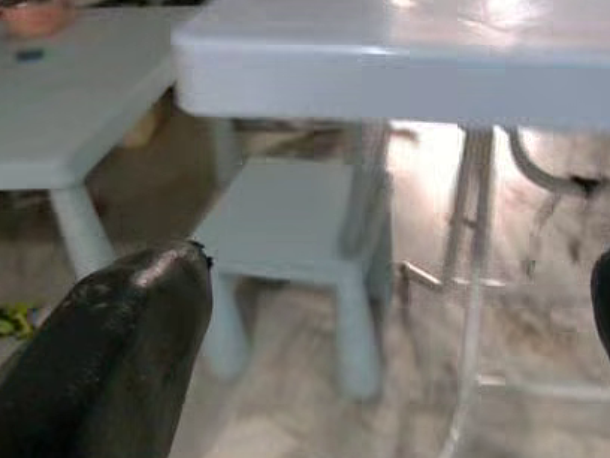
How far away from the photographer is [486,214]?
0.805 meters

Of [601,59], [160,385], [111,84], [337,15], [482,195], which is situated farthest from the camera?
[111,84]

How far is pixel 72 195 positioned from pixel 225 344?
35.0 cm

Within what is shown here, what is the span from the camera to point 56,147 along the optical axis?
0.904 meters

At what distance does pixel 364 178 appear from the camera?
2.852 feet

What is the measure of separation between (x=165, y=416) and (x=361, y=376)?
94.1 cm

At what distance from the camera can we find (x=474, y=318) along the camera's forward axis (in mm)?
828

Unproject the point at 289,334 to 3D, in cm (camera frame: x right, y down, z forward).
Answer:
(-2.7, 20.0, 116.3)

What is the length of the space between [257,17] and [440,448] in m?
0.778

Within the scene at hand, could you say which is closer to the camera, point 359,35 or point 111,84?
point 359,35

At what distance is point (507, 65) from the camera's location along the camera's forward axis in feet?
0.965

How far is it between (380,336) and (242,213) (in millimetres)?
349

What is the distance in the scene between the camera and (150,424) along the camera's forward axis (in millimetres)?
78

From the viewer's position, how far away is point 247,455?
978mm

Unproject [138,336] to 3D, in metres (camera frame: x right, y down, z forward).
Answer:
(-0.019, 0.013, 0.074)

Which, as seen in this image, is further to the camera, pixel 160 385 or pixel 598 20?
pixel 598 20

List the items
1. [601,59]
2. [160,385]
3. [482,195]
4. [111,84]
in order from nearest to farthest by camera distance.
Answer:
1. [160,385]
2. [601,59]
3. [482,195]
4. [111,84]

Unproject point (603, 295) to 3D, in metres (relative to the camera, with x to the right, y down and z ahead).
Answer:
(0.049, 0.011, 0.096)

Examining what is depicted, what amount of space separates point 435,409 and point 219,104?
797 millimetres

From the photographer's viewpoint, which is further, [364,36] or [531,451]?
[531,451]

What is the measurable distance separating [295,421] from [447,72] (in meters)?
0.820

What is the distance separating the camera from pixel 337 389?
3.456ft

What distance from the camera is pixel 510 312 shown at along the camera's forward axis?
1134 mm
